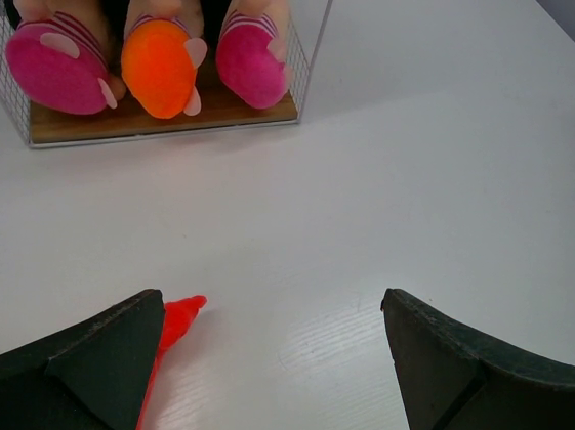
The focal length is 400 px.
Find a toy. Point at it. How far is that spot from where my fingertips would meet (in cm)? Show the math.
Where the fingertips would meet: at (273, 295), depth ≈ 14.9 cm
Toy: at (62, 46), depth ≈ 34.1 cm
Forward = object depth - fingertip depth = 34.1 - 14.9 = 19.2 cm
Right of the fingertips ≈ -18.9 cm
Down from the fingertips ≈ -19.3 cm
Total distance = sqrt(forward^2 + right^2 + down^2) = sqrt(19.2^2 + (-18.9)^2 + (-19.3)^2) = 33.1 cm
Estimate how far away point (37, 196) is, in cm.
39.2
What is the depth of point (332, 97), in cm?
51.9
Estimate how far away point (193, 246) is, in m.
0.395
